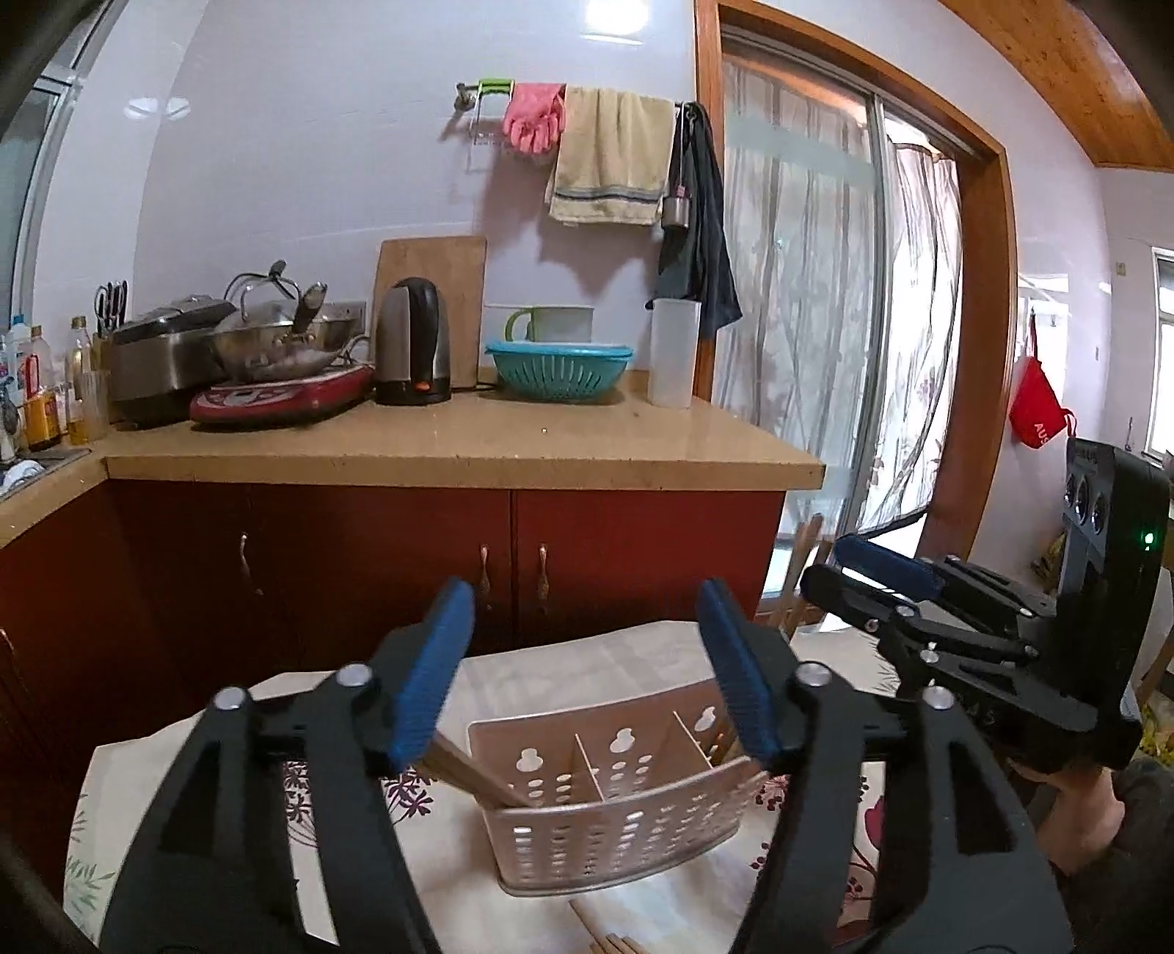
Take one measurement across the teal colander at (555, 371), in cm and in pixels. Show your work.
Actual size: about 22.6 cm
Endpoints: (497, 369), (620, 374)
Apparent size = sqrt((620 - 497)^2 + (374 - 369)^2) = 123 px
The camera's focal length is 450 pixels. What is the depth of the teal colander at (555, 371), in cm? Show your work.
Depth = focal length * actual size / apparent size = 450 * 22.6 / 123 = 82.7 cm
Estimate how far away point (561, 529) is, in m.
0.55
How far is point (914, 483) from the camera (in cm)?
157.8
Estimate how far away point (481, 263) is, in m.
0.91
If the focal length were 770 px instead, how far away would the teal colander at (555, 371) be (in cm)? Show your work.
Depth = focal length * actual size / apparent size = 770 * 22.6 / 123 = 141.5 cm
